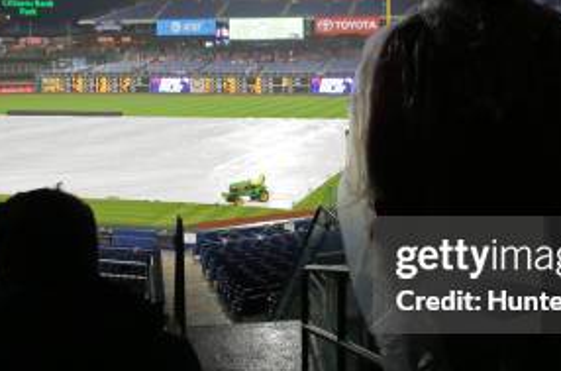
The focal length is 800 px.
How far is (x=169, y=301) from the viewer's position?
13125 millimetres

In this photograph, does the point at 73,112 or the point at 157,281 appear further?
the point at 73,112

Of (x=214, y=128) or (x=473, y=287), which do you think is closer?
(x=473, y=287)

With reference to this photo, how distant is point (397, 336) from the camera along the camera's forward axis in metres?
2.14

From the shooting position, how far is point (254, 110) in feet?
189

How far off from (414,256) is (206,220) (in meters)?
20.5

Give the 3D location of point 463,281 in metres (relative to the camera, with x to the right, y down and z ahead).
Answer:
(0.49, 0.25, 2.14)

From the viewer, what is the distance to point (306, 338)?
15.2ft

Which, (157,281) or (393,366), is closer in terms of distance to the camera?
(393,366)

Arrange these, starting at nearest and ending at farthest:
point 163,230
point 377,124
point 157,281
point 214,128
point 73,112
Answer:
1. point 377,124
2. point 157,281
3. point 163,230
4. point 214,128
5. point 73,112

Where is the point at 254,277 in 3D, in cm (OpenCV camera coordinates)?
(-40, 138, 1209)

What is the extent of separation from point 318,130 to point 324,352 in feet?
123

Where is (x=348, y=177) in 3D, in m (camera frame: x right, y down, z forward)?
(0.19, -0.02, 2.19)

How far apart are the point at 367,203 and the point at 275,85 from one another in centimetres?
7705

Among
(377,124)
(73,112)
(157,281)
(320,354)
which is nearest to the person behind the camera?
(377,124)

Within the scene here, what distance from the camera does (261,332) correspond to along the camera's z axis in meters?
7.49

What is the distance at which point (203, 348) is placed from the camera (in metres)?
7.05

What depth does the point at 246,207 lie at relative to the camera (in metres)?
24.1

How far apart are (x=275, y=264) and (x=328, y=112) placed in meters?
42.3

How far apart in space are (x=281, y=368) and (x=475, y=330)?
4.44m

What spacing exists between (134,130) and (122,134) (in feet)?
6.39

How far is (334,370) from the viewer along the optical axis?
5.95 m

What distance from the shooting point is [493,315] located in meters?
2.05
